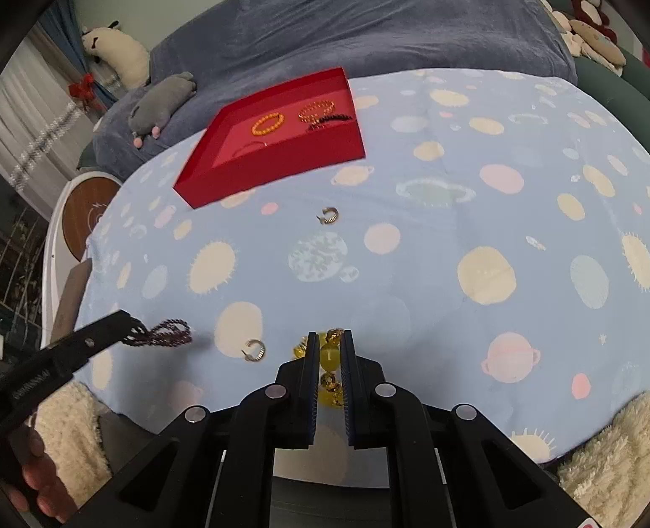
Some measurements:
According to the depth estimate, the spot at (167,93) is 90.2 centimeters from the camera.
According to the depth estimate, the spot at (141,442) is 17.3 centimeters from the camera.
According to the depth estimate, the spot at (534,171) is 19.5 centimeters from the camera.
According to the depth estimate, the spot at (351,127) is 23.6 centimeters from the camera.
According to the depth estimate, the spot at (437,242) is 19.0 centimeters from the camera.
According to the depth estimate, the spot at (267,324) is 20.0 centimeters from the camera.
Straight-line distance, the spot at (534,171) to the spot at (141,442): 50.1 centimeters.
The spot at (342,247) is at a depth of 21.6 centimeters.
